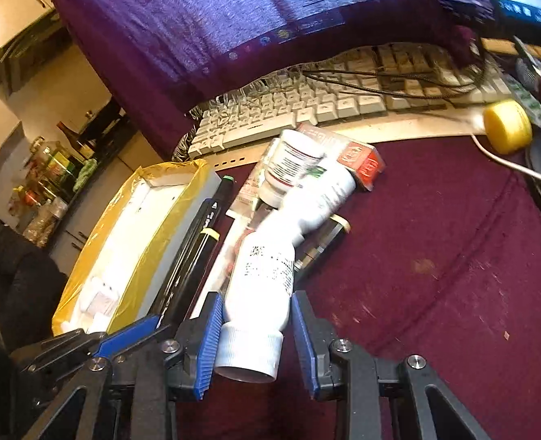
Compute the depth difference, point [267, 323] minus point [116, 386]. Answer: It's 46 millimetres deeper.
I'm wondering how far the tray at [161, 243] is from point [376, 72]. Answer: Around 292 millimetres.
